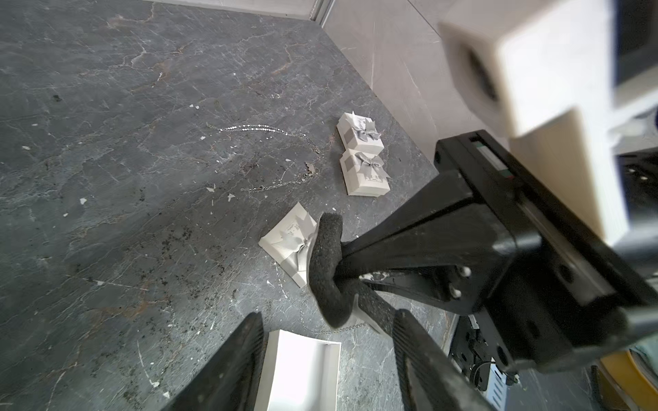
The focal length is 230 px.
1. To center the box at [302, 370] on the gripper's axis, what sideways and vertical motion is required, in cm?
Left 2.8 cm, down 18.0 cm
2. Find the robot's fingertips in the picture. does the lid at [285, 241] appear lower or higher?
Higher
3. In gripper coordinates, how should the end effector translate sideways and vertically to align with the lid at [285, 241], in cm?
Left 5.2 cm, down 8.5 cm
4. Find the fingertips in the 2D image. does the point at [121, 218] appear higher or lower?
Higher
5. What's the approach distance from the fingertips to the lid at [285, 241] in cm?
16.5 cm
